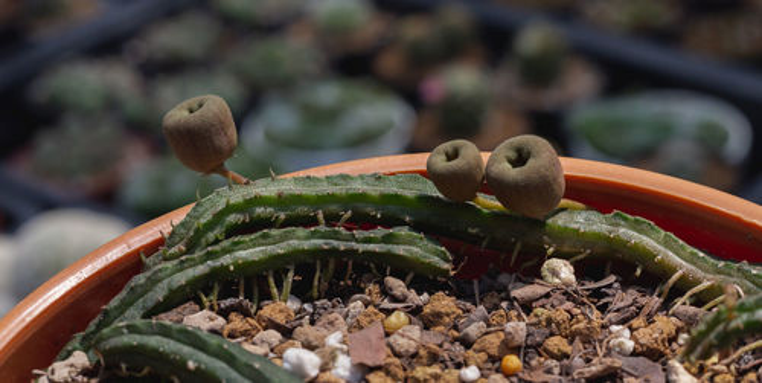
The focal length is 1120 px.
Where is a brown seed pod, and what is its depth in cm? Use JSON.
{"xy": [526, 176], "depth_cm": 15.6}
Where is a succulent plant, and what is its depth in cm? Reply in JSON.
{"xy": [329, 115], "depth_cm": 39.7}
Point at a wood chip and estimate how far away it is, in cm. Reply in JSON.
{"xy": [368, 345], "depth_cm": 15.7}
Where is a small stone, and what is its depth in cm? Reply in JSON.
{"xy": [654, 337], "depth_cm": 15.8}
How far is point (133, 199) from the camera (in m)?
0.365
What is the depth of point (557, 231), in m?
0.167
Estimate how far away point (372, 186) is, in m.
0.170
